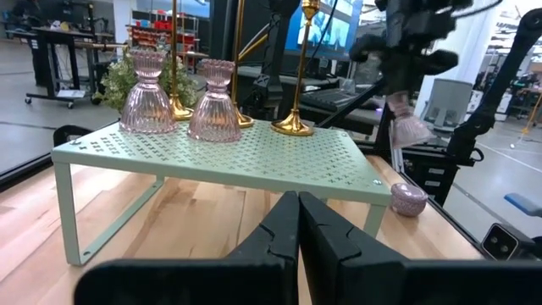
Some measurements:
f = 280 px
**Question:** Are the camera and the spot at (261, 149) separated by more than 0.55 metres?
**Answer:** No.

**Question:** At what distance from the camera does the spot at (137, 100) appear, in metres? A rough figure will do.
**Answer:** 0.31 metres.

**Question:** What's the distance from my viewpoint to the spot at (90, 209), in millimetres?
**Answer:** 396 millimetres.

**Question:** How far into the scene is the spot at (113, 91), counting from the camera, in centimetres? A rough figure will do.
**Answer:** 53 centimetres.

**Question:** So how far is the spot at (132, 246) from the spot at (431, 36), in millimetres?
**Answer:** 544 millimetres.

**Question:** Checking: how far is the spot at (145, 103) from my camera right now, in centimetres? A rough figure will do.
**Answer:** 31 centimetres.

